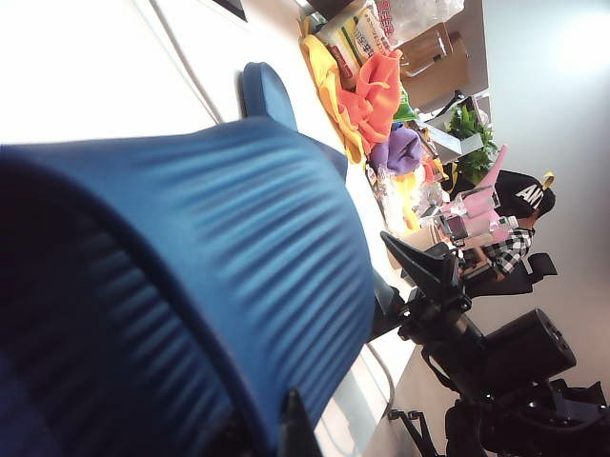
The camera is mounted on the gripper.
- How much extra depth does the surface at (x=584, y=275) have over the surface at (x=478, y=153)?
- 4.9ft
- How much extra depth does the surface at (x=580, y=100) have over the surface at (x=514, y=205)?
- 3.2ft
- How much extra depth does the surface at (x=489, y=147) have over the surface at (x=534, y=425)?
- 3.5ft
